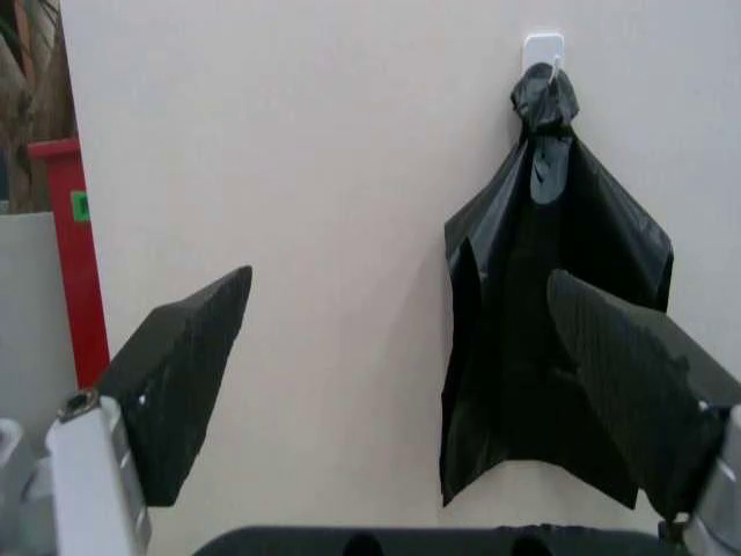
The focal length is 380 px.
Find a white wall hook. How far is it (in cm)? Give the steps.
Location: (542, 51)
Endpoints: (521, 53), (563, 50)
Size in the image = sqrt((563 - 521)**2 + (53 - 50)**2) = 42 px
Real size ~ 5.1 cm
Depth = focal length * real size / size in the image = 380 * 5.1 / 42 = 46.1 cm
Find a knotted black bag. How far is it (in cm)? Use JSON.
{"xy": [520, 326], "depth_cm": 49.1}
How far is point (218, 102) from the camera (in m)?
0.47
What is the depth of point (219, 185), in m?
0.49
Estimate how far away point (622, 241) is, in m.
0.44
